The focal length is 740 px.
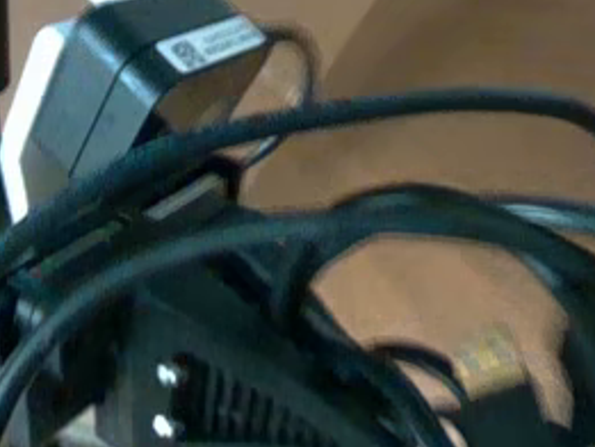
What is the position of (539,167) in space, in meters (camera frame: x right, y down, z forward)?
(0.137, -0.031, 0.418)

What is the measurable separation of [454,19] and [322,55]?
267 millimetres

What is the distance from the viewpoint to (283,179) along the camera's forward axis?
2.727ft

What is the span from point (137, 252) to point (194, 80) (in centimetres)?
5.3

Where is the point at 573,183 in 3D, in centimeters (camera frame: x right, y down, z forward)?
(14.4, -2.1, 38.3)

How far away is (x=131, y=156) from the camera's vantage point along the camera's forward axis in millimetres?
162

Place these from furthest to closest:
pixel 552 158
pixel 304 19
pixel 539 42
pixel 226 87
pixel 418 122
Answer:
pixel 304 19, pixel 418 122, pixel 539 42, pixel 552 158, pixel 226 87

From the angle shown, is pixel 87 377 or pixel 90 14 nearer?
pixel 90 14

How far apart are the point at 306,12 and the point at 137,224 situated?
2.336 ft

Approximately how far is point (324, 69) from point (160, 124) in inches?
29.45

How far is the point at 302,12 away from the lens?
86.7cm

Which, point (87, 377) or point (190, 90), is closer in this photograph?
point (190, 90)

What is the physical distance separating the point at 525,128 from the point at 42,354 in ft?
1.162

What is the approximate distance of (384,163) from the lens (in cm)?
61.1

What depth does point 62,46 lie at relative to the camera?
0.156m

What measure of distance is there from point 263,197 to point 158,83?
2.312 feet

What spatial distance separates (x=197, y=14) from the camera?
0.552 ft

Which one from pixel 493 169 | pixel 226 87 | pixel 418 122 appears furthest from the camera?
pixel 418 122

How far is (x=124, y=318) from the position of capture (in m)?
0.185

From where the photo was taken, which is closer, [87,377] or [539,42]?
[87,377]

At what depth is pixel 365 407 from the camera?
7.37 inches

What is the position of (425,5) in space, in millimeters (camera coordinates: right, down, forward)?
(123, -207, 722)

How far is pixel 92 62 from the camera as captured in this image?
15.4 centimetres
